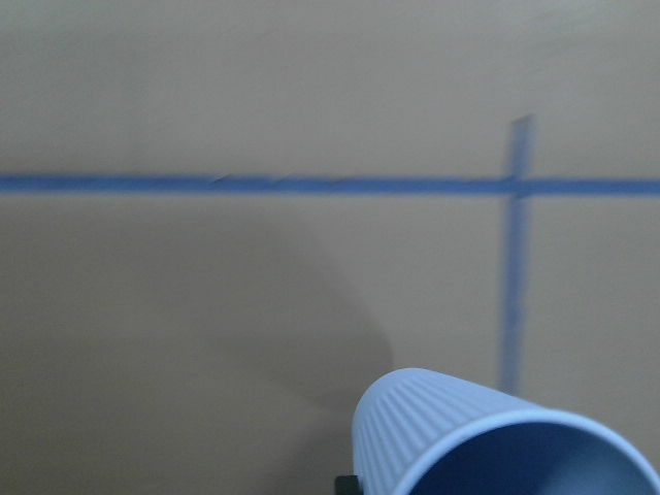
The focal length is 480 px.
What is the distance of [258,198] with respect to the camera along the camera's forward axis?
26.4 centimetres

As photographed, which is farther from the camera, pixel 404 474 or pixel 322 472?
pixel 322 472

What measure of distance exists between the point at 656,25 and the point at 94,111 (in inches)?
12.68

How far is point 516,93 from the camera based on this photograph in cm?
27.2

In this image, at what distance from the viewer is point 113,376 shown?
0.259 meters

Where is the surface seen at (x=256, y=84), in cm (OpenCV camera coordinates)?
(-4.1, -9.1, 26.4)

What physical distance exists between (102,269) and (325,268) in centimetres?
12.0

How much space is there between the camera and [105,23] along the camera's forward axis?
0.258 meters

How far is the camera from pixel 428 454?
16.8 centimetres

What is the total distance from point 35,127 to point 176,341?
0.453ft

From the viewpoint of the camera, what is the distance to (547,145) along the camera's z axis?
0.273 metres

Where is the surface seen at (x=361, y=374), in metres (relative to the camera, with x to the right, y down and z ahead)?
(0.017, 0.069, 0.267)

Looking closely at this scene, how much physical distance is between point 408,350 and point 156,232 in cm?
15.3

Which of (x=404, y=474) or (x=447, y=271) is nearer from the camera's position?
(x=404, y=474)

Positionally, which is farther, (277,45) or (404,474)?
(277,45)

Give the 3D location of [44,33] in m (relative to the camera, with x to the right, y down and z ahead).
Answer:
(-0.154, -0.117, 0.257)

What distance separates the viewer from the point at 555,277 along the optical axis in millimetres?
273

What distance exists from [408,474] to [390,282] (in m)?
0.122

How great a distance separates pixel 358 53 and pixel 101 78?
141mm

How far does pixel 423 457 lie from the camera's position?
0.166 metres

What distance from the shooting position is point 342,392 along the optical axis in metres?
0.266
